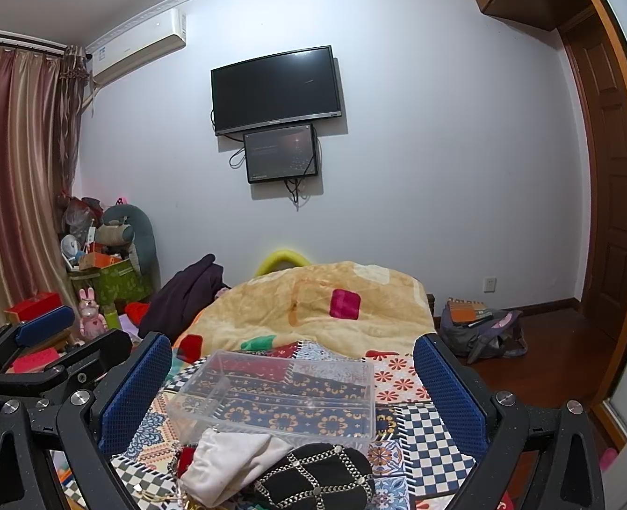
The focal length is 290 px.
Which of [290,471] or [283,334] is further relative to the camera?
[283,334]

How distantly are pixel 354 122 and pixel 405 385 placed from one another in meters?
1.357

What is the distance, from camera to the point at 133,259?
63.20 inches

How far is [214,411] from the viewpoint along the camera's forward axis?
15.18 inches

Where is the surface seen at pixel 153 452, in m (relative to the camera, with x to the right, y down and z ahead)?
(-0.215, 0.275, 0.284)

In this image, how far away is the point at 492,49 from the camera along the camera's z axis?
1.211 metres

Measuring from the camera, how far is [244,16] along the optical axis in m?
1.351

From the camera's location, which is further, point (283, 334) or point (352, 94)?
point (352, 94)

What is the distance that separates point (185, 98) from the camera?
4.998 ft

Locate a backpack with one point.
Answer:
(482, 330)

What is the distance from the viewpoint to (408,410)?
1.261ft

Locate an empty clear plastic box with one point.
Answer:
(281, 396)

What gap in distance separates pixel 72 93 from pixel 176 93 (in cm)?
103.0

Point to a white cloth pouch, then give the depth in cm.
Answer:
(229, 461), 23.2 cm

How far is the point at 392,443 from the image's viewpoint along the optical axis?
324 mm

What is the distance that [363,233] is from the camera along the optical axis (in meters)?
1.604

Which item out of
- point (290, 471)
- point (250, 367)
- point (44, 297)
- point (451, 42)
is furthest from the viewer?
point (451, 42)

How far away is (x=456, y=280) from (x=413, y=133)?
2.911 feet

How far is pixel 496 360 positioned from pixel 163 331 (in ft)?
5.031

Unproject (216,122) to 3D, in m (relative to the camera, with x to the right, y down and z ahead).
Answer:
(-0.545, -0.763, 1.468)

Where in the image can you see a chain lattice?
(318,480)
